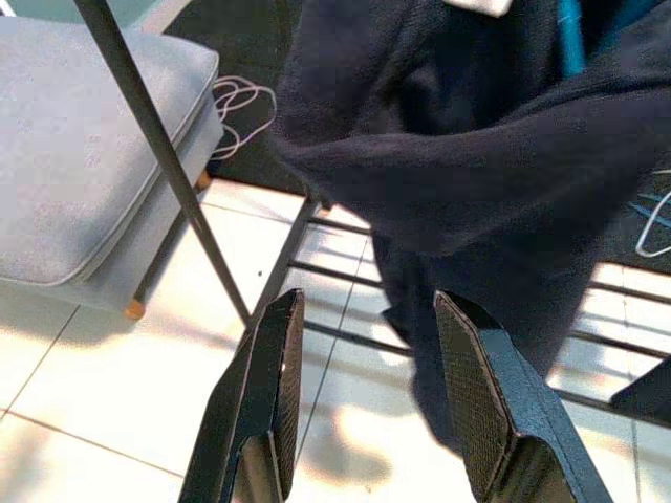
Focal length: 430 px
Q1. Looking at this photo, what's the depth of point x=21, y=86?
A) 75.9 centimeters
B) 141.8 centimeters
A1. A) 75.9 centimeters

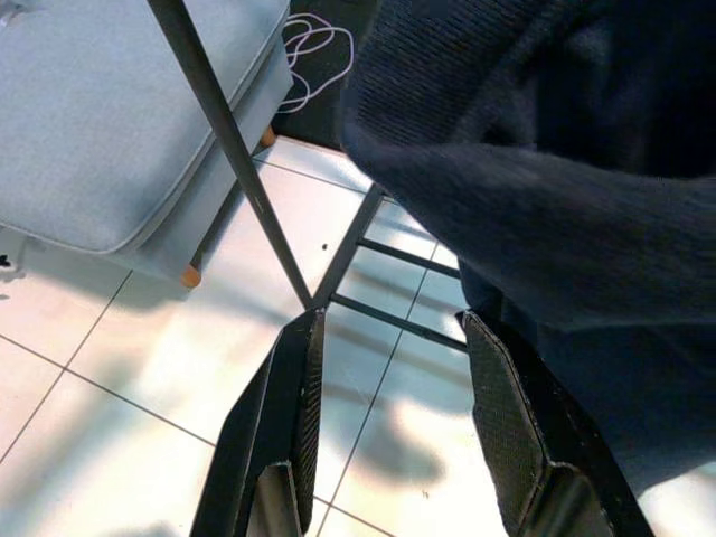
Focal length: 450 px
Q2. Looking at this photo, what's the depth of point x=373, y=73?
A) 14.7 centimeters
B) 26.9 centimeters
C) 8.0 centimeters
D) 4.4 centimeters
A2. C) 8.0 centimeters

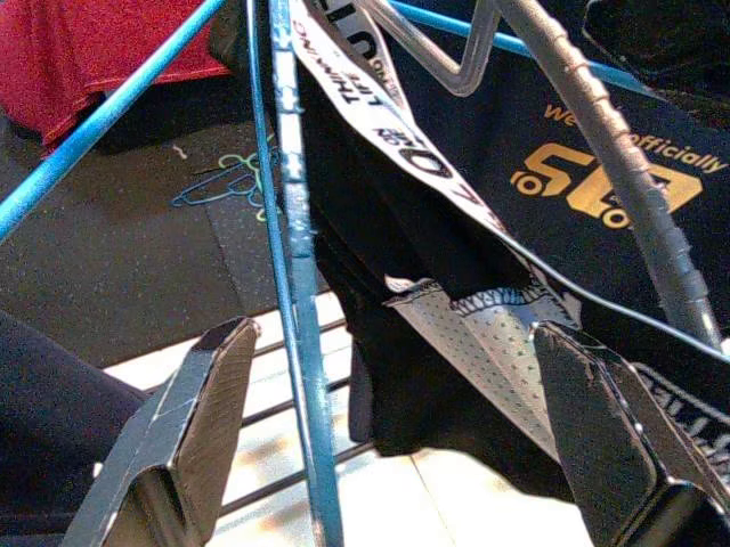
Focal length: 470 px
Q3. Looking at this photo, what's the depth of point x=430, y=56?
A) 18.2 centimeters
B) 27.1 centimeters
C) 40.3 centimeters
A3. A) 18.2 centimeters

